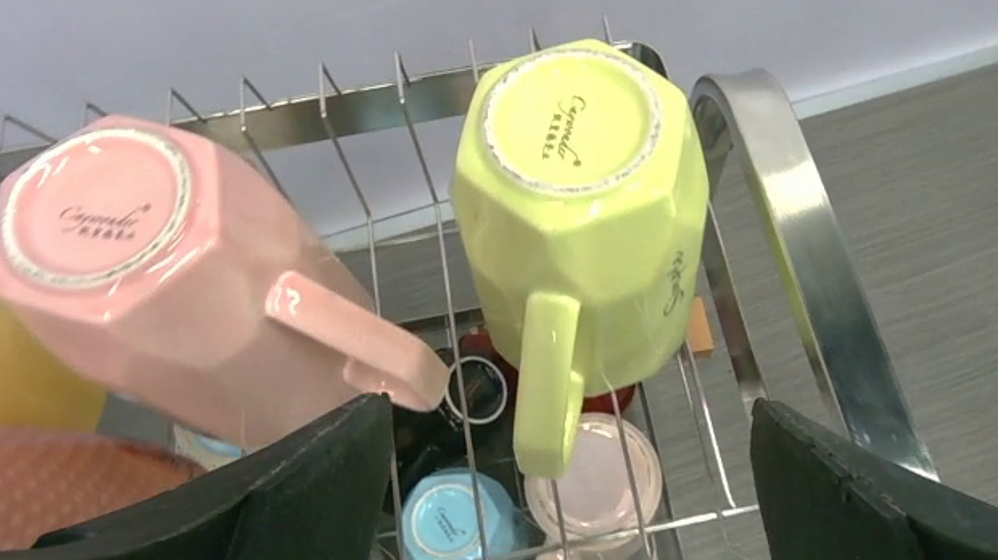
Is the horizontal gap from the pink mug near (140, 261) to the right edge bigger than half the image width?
yes
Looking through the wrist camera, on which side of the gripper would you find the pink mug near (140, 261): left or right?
left
